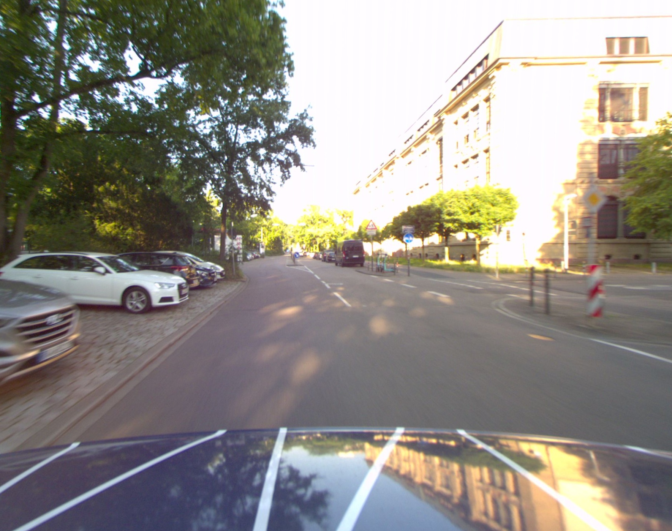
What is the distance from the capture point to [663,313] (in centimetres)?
883

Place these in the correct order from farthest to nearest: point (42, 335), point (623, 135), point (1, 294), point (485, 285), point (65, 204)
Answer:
point (623, 135), point (65, 204), point (485, 285), point (1, 294), point (42, 335)

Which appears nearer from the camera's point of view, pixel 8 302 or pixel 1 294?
pixel 8 302

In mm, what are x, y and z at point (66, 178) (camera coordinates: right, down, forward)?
(-15243, -4906, 17221)

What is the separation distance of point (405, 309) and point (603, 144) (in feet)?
105

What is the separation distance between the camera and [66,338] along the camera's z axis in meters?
3.63

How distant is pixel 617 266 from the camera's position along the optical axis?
86.5 feet

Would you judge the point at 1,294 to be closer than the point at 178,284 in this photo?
Yes

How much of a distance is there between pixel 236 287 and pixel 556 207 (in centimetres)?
2773

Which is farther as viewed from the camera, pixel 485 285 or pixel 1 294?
pixel 485 285

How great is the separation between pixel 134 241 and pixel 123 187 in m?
3.27

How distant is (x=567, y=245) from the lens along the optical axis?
1228 inches

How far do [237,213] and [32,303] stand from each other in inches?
606

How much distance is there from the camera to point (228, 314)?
8.87m

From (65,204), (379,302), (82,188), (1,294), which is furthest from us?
(82,188)

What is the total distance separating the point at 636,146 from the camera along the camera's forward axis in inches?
1259

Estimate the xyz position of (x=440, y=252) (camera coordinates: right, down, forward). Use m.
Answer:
(11.92, -1.69, 43.85)

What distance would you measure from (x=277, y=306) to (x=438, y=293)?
18.1 ft

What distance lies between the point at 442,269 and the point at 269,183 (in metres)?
12.7

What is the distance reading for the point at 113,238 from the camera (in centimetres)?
1707

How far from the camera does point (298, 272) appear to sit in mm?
21121

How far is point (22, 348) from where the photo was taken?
118 inches

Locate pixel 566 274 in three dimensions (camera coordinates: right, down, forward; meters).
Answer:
(12.13, 0.43, 20.91)
